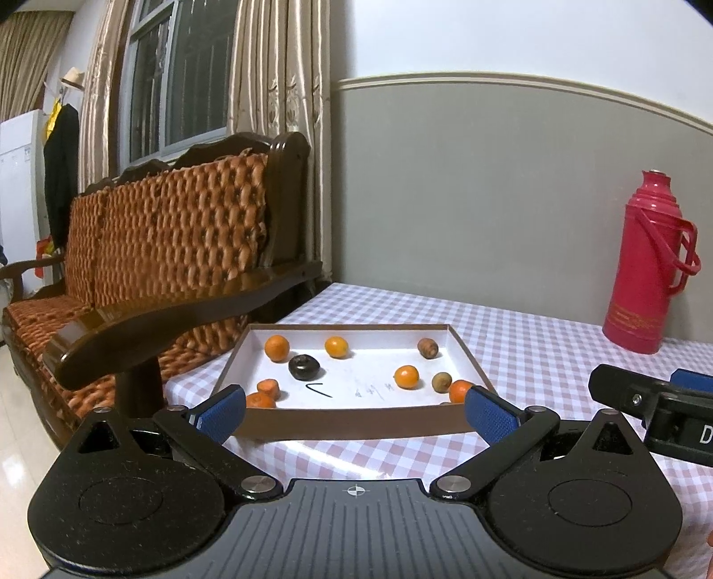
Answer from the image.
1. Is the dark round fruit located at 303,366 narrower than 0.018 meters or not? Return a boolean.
false
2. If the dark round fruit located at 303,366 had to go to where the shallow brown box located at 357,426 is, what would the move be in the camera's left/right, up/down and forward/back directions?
right: 0.072 meters, down: 0.045 meters, back: 0.105 meters
